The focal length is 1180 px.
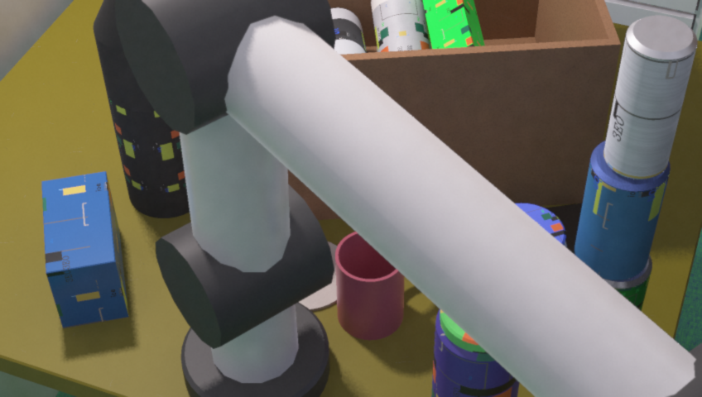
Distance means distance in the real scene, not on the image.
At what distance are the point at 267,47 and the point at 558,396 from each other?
29.4 centimetres

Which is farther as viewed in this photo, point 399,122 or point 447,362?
point 447,362

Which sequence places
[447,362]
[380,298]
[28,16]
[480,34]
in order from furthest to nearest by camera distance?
[28,16], [480,34], [380,298], [447,362]

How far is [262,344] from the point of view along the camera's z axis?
105.6cm

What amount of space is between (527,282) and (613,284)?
0.379 m

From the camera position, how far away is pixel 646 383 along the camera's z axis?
675mm

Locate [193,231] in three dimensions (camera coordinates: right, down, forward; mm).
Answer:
(-131, 28, 982)

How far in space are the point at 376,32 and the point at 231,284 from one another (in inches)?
18.76

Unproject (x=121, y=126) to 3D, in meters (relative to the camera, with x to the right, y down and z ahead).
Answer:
(-0.235, -0.073, 1.208)

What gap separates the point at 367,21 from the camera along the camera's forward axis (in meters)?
1.460

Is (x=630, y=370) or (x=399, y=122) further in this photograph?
(x=399, y=122)

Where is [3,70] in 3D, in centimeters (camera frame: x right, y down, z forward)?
(-44.0, -16.2, 149.8)

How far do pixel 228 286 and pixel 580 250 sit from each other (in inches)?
12.57

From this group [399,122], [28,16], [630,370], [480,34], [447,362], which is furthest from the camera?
[28,16]

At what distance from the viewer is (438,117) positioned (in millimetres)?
1191

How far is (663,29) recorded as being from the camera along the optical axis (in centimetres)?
90.0

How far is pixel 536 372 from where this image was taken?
2.311 feet

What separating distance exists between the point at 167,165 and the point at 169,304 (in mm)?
146

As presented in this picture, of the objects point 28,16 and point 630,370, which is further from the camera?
point 28,16

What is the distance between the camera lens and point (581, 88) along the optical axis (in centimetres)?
117.6

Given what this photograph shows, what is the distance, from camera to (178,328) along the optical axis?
3.885 ft

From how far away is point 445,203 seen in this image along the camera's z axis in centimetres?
73.0

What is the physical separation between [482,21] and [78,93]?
0.505 m
